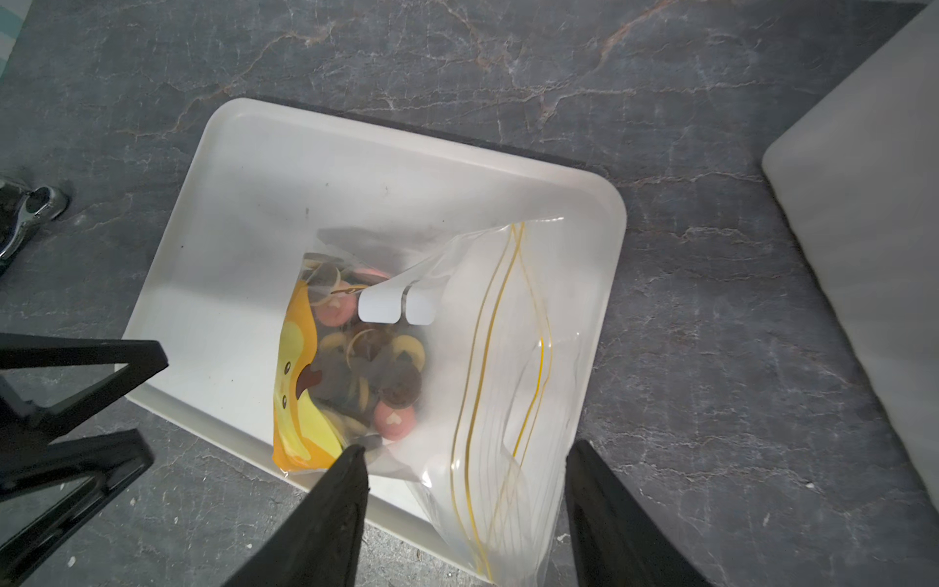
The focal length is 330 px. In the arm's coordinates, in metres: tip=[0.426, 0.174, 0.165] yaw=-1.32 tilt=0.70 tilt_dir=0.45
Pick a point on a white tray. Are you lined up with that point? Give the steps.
White tray: at (295, 174)
Spot straight below the gripper: (496, 407)
Error right in the picture ≈ -0.181 m
Error up in the picture ≈ 0.185 m
Picture right, in the arm's axes = (cos(yaw), sin(yaw)) = (cos(-1.32), sin(-1.32)) = (0.248, -0.969)
Picture up, in the arm's axes = (-sin(yaw), cos(yaw)) = (0.969, 0.248)
Move = error right × picture right + error up × picture up = -0.181 × (0.248, -0.969) + 0.185 × (0.969, 0.248) = (0.134, 0.221) m
Target = tip + move = (0.426, 0.174) + (0.134, 0.221) = (0.560, 0.395) m
Length of the move = √(0.134² + 0.221²) = 0.258 m
Lined up (within 0.02 m)? 0.258 ≥ 0.02, so no
